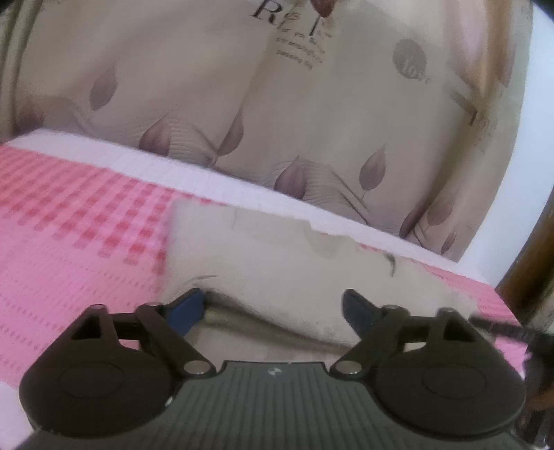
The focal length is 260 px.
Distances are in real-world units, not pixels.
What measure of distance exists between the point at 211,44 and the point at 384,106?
0.302 metres

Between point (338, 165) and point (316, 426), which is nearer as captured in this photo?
point (316, 426)

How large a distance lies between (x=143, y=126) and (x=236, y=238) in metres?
0.279

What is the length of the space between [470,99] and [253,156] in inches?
18.27

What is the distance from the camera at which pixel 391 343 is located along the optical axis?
70 mm

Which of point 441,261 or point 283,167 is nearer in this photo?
point 283,167

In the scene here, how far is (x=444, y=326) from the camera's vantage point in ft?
0.242

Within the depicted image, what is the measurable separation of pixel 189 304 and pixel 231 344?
0.186 feet

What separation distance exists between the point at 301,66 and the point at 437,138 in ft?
0.995

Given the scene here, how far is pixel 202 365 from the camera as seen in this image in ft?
0.198

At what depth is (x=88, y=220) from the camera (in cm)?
20.3

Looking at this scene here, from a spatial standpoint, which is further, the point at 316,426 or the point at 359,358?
the point at 359,358

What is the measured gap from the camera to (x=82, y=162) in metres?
0.285

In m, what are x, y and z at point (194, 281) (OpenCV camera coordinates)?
(-0.058, 0.038, 0.184)

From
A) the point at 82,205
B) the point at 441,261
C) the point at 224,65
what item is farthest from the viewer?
the point at 441,261

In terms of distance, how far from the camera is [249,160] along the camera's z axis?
0.408 meters

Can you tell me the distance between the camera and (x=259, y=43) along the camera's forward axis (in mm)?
318

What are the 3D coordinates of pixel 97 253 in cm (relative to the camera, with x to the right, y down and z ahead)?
(-14.4, 2.0, 17.9)

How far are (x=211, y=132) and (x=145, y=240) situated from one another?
0.782ft

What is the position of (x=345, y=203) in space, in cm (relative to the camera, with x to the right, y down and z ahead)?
(13.7, -4.9, 47.9)

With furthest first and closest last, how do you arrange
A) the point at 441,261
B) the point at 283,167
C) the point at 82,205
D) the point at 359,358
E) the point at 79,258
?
the point at 441,261 → the point at 283,167 → the point at 82,205 → the point at 79,258 → the point at 359,358

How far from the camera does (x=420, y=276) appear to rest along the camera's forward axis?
351 millimetres

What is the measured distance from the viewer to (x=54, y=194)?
0.208 metres
